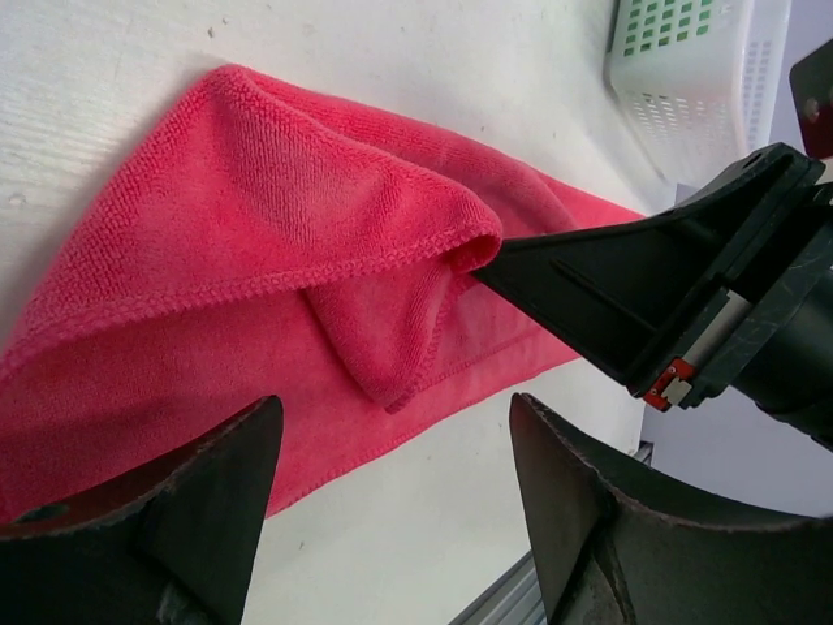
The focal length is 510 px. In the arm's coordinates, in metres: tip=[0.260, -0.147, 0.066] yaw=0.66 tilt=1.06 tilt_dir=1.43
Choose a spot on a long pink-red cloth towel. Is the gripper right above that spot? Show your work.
Long pink-red cloth towel: pixel (284, 244)
Going straight down, the gripper lands at: (278, 366)
Offset right in the picture ≈ -0.004 m
Offset up in the picture ≈ 0.044 m
Picture right, in the arm's axes = (cos(yaw), sin(yaw)) = (cos(0.66), sin(0.66)) = (0.790, 0.613)
Picture up, in the arm's axes = (-sin(yaw), cos(yaw)) = (-0.613, 0.790)
Move = offset right × picture right + offset up × picture up = -0.004 × (0.790, 0.613) + 0.044 × (-0.613, 0.790) = (-0.030, 0.032) m
Goal = tip + move = (0.260, -0.147) + (-0.030, 0.032) = (0.230, -0.115) m
Length of the move = √((-0.030)² + 0.032²) = 0.044 m
Lined up (within 0.02 m)? 0.044 ≥ 0.02, so no
